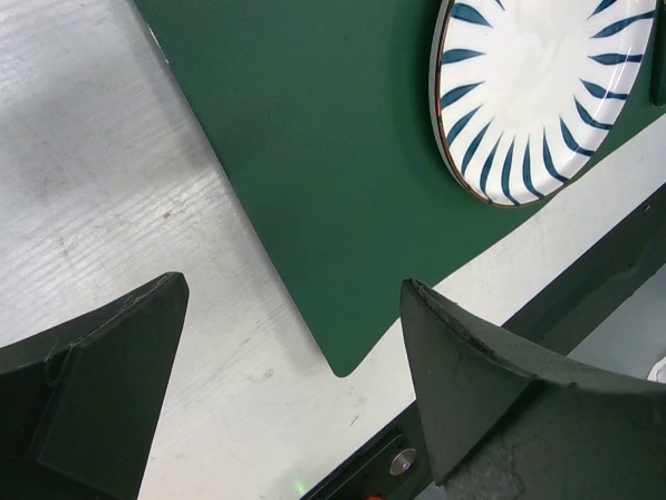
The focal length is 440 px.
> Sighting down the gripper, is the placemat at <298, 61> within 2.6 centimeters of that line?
Yes.
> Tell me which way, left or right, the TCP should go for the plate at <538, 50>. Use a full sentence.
Relative to my fingers, the plate at <538, 50> is on my right.
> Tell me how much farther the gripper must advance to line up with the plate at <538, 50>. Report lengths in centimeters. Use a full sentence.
Ignoring sideways offset, the plate at <538, 50> is ahead of the fingertips along the tool axis by 19.1 centimeters.
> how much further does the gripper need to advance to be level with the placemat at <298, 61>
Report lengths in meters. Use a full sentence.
For the fingertips to be even with the placemat at <298, 61>, the arm must advance 0.119 meters.
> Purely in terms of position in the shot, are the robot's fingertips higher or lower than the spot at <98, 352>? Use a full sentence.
The robot's fingertips are higher in the shot.
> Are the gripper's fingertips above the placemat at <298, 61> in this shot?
No.
